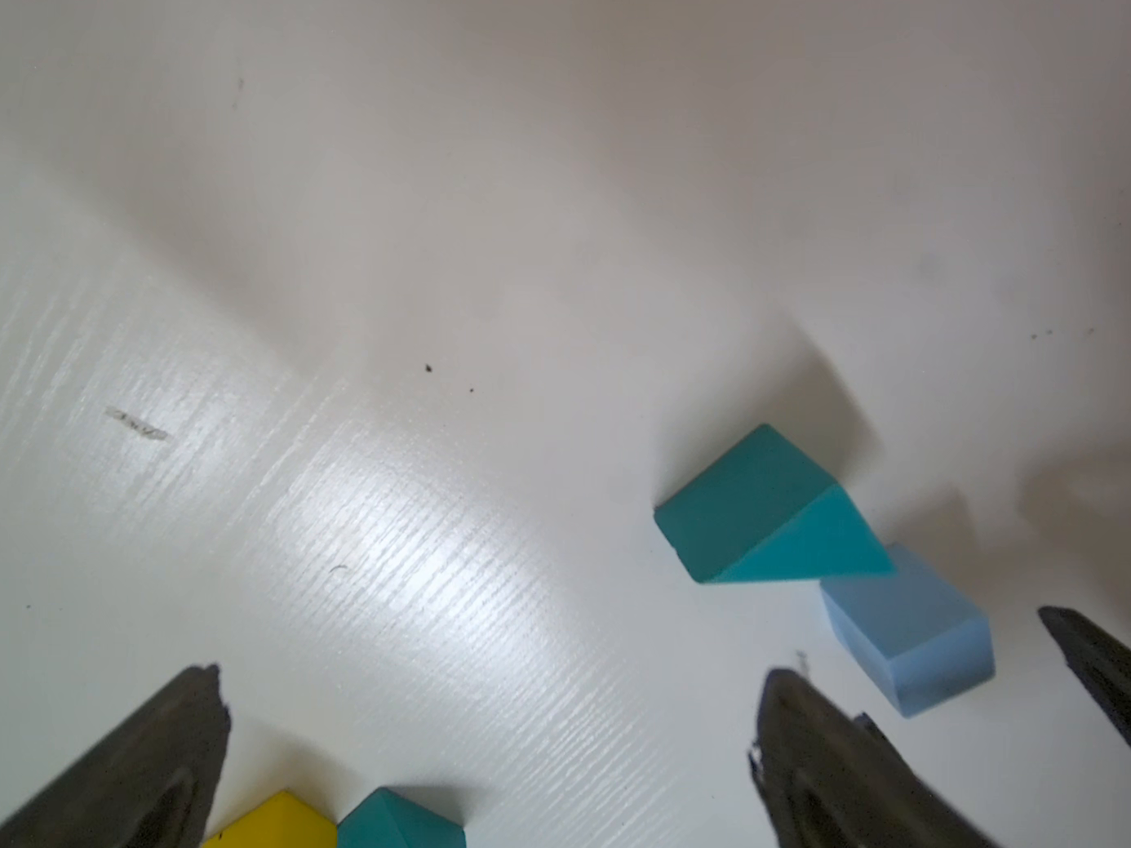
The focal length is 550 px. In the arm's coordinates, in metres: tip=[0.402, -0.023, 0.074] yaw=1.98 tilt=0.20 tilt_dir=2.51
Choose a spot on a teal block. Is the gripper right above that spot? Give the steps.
Teal block: pixel (761, 520)
Going straight down, the gripper lands at: (453, 499)
Error right in the picture ≈ 0.074 m
Error up in the picture ≈ 0.003 m
Picture right, in the arm's axes = (cos(yaw), sin(yaw)) = (cos(1.98), sin(1.98)) = (-0.398, 0.917)
Picture up, in the arm's axes = (-sin(yaw), cos(yaw)) = (-0.917, -0.398)
Move = error right * picture right + error up * picture up = 0.074 * (-0.398, 0.917) + 0.003 * (-0.917, -0.398) = (-0.032, 0.067) m
Target = tip + move = (0.402, -0.023) + (-0.032, 0.067) = (0.370, 0.044) m
Length of the move = sqrt((-0.032)^2 + 0.067^2) = 0.074 m
Lined up (within 0.02 m)? 0.074 >= 0.02, so no
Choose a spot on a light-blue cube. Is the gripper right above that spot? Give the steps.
Light-blue cube: pixel (913, 632)
Going straight down, the gripper lands at: (453, 499)
Error right in the picture ≈ 0.120 m
Error up in the picture ≈ -0.032 m
Picture right, in the arm's axes = (cos(yaw), sin(yaw)) = (cos(1.98), sin(1.98)) = (-0.398, 0.917)
Picture up, in the arm's axes = (-sin(yaw), cos(yaw)) = (-0.917, -0.398)
Move = error right * picture right + error up * picture up = 0.120 * (-0.398, 0.917) + (-0.032) * (-0.917, -0.398) = (-0.018, 0.123) m
Target = tip + move = (0.402, -0.023) + (-0.018, 0.123) = (0.384, 0.100) m
Length of the move = sqrt((-0.018)^2 + 0.123^2) = 0.124 m
Lined up (within 0.02 m)? 0.124 >= 0.02, so no
